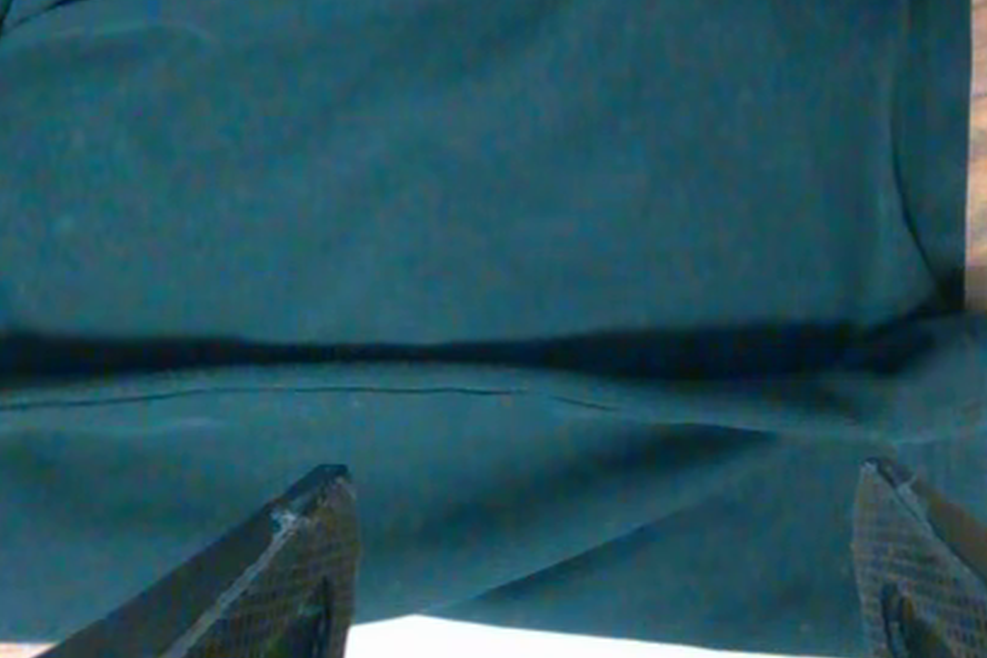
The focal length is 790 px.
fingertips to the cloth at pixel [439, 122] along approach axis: 205 mm.
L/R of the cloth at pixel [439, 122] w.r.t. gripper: Left.
